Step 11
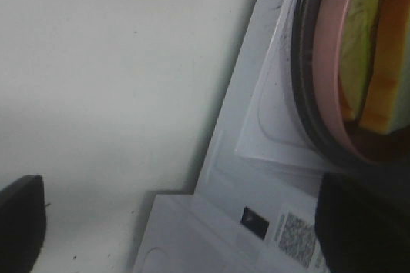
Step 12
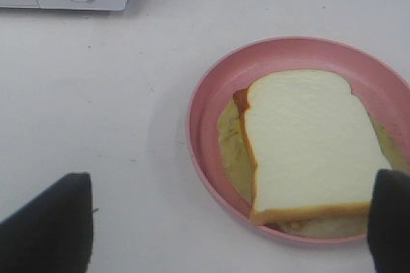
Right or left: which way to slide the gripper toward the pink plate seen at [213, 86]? Left
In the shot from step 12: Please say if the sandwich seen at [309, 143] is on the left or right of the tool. Right
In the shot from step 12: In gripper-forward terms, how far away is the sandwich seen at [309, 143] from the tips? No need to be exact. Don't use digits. Twenty-two centimetres
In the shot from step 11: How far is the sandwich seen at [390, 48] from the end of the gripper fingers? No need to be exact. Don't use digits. Twenty-three centimetres
